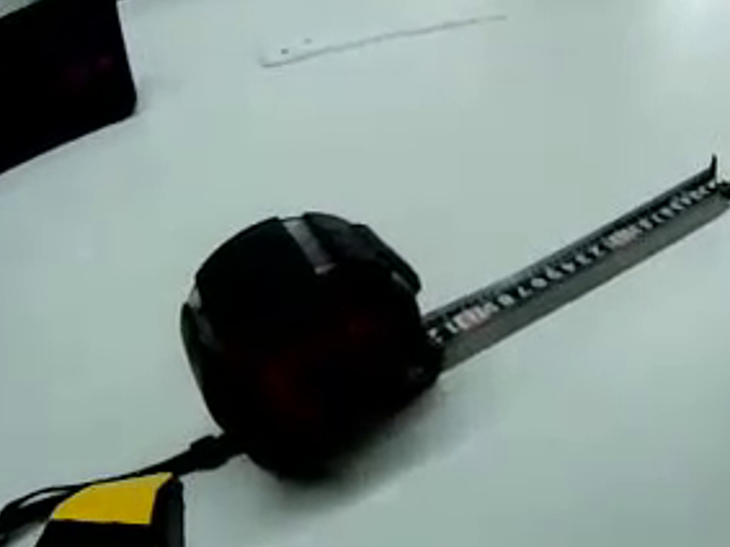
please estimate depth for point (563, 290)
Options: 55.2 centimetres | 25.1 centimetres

25.1 centimetres

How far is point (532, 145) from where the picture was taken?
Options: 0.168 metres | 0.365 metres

0.365 metres

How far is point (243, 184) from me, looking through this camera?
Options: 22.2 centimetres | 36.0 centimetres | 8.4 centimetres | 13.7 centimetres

36.0 centimetres

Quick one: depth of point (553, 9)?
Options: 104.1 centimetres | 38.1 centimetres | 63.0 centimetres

63.0 centimetres

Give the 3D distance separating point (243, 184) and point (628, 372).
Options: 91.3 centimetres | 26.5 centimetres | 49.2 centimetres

26.5 centimetres

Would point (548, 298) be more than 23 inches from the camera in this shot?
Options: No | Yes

No

